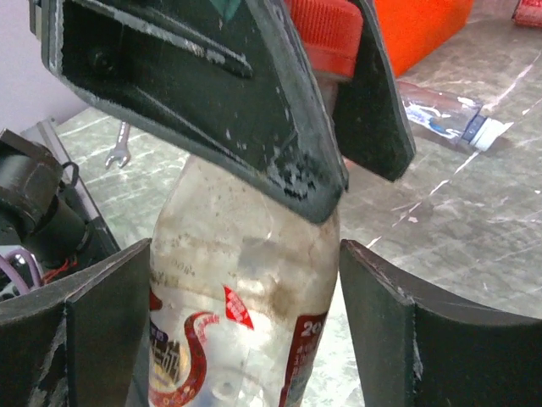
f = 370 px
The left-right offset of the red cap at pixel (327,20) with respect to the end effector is 2.1 cm to the right.
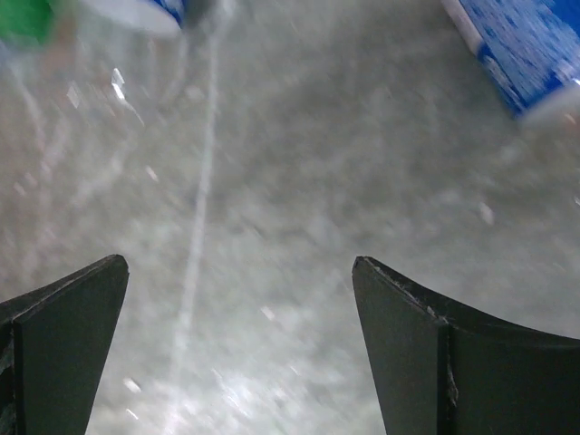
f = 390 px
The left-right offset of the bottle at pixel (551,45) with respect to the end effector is 12.6 cm to the right.
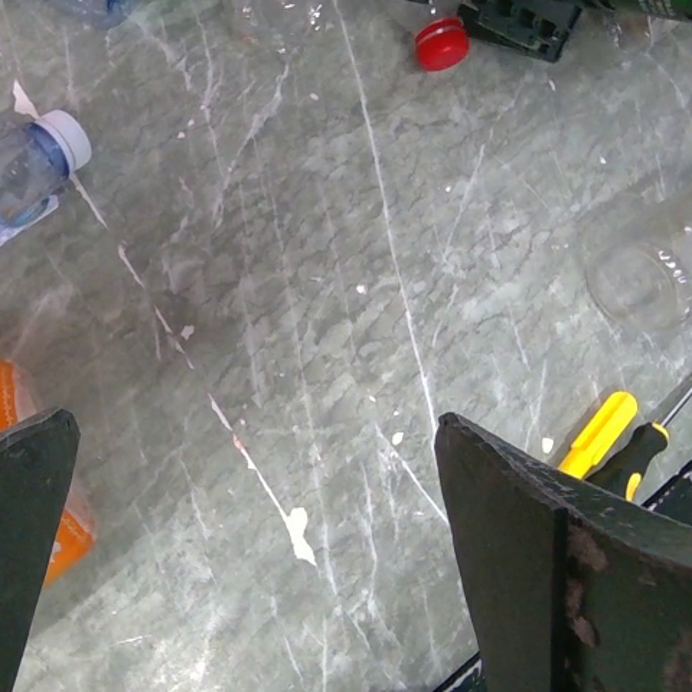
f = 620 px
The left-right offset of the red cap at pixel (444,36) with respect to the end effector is 10.7 cm to the right.
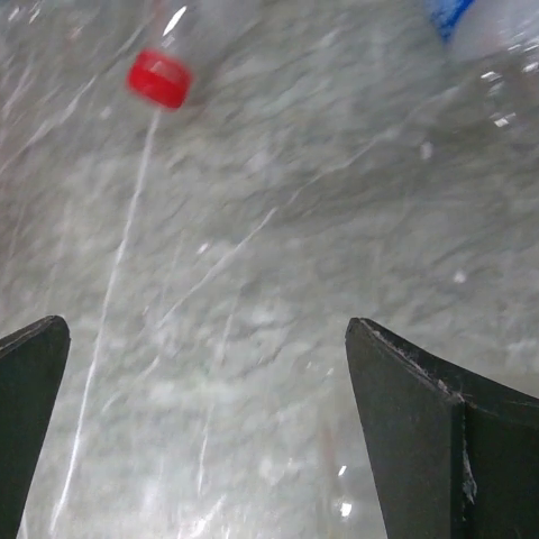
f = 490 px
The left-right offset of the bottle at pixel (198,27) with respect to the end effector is 1.2 cm to the left.
